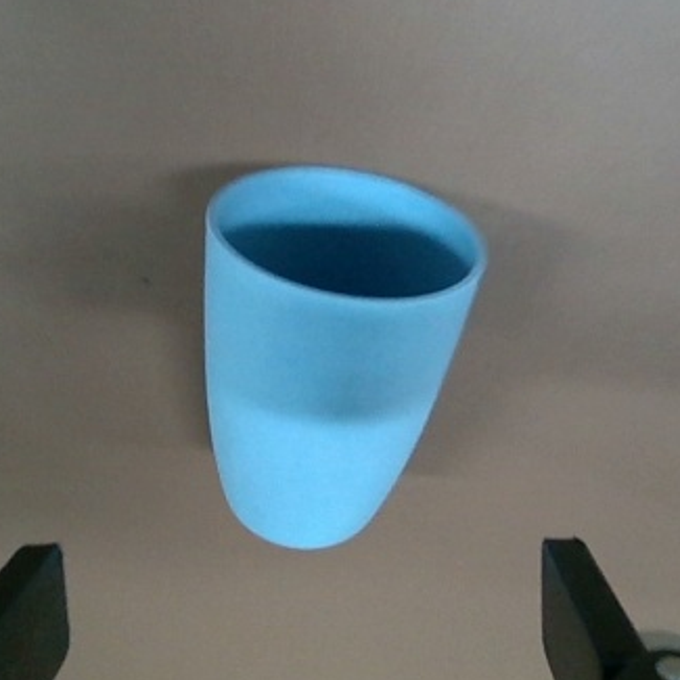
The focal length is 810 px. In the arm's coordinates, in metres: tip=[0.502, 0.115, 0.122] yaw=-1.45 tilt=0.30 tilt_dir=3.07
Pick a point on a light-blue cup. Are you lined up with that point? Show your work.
Light-blue cup: at (342, 273)
Where the gripper would land: (329, 392)
Gap right in the image ≈ -0.001 m
Gap up in the image ≈ 0.009 m
Image right, in the arm's axes = (cos(yaw), sin(yaw)) = (cos(-1.45), sin(-1.45)) = (0.121, -0.993)
Image up, in the arm's axes = (-sin(yaw), cos(yaw)) = (0.993, 0.121)
Move = gap right * image right + gap up * image up = -0.001 * (0.121, -0.993) + 0.009 * (0.993, 0.121) = (0.009, 0.002) m
New position = tip + move = (0.502, 0.115) + (0.009, 0.002) = (0.511, 0.117) m
Length of the move = sqrt(0.009^2 + 0.002^2) = 0.009 m
Lined up (within 0.02 m)? 0.009 < 0.02, so yes
